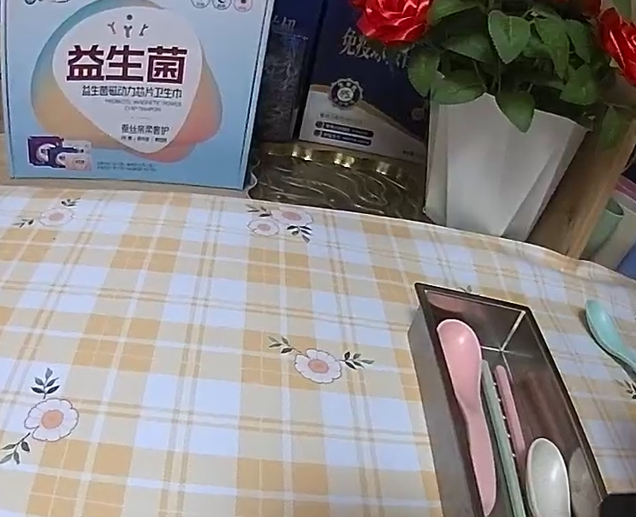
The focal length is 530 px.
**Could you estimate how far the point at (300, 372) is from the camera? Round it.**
13in

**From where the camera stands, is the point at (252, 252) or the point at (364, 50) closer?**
the point at (252, 252)

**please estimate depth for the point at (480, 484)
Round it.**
10in

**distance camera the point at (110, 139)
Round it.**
21in

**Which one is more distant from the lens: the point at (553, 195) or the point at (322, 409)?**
the point at (553, 195)

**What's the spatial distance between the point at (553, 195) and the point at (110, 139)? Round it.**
19in

